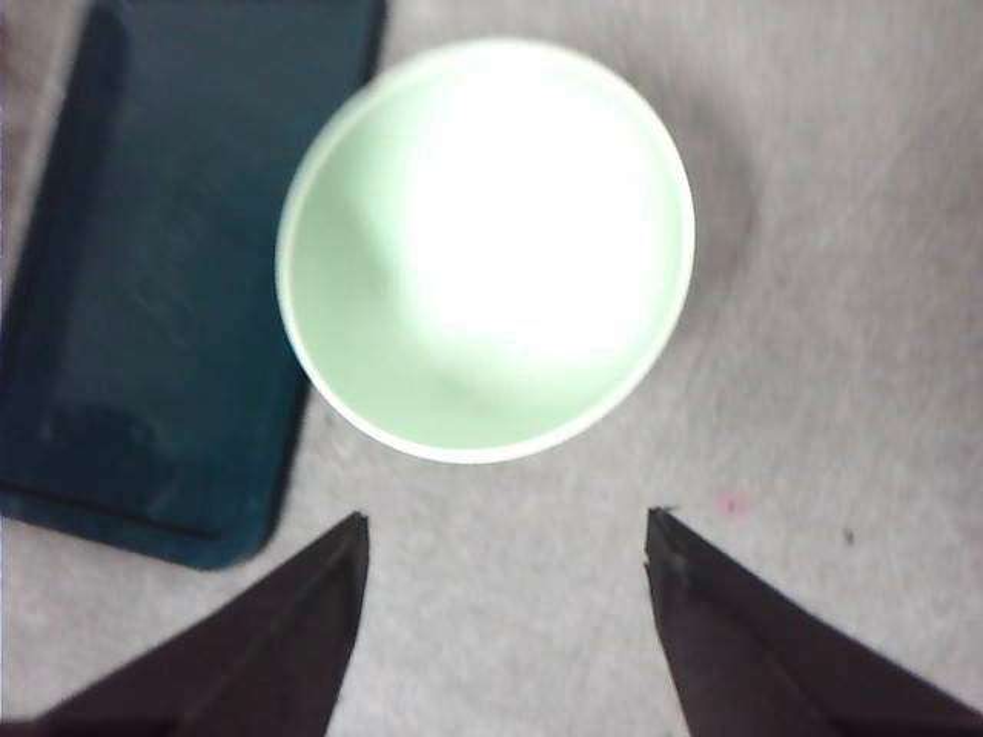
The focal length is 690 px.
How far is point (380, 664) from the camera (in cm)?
26.5
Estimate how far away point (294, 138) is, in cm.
30.0
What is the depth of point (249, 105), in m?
0.31
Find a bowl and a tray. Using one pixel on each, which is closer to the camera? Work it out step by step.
Bowl: at (483, 244), depth ≈ 27.9 cm
Tray: at (169, 261), depth ≈ 30.7 cm
Compare the depths: 27.9 < 30.7
Closer to the camera: bowl
